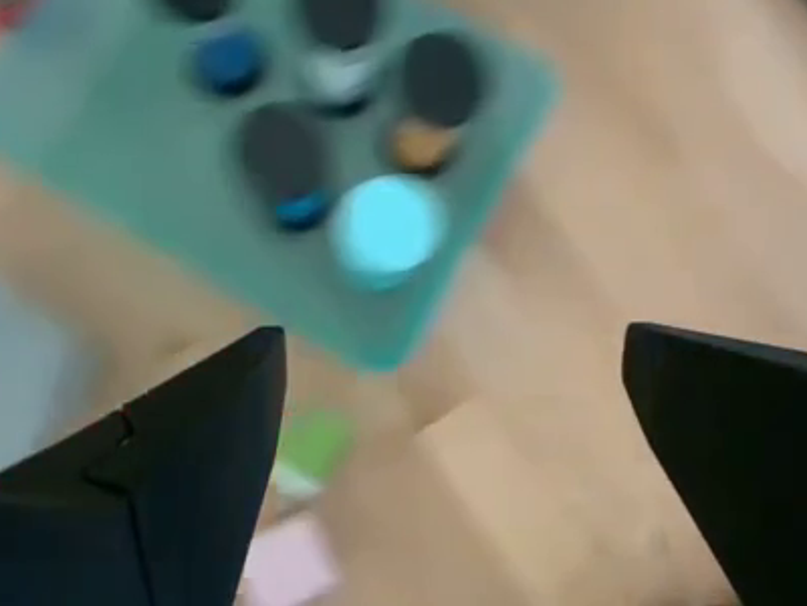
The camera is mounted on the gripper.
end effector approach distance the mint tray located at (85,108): 29.5 cm
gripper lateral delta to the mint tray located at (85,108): 20.0 cm left
